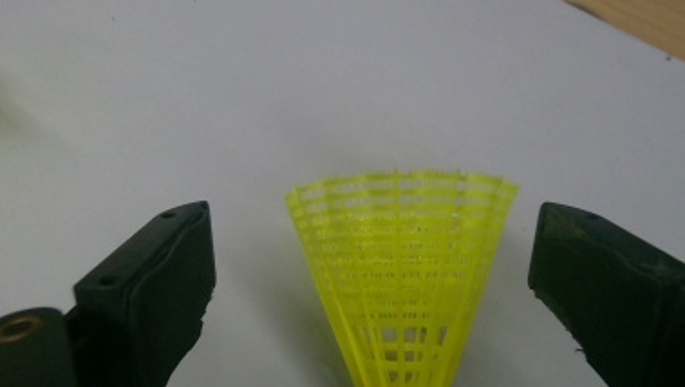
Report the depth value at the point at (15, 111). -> 155 millimetres
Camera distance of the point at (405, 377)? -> 93 millimetres
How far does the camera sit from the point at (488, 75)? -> 182 millimetres
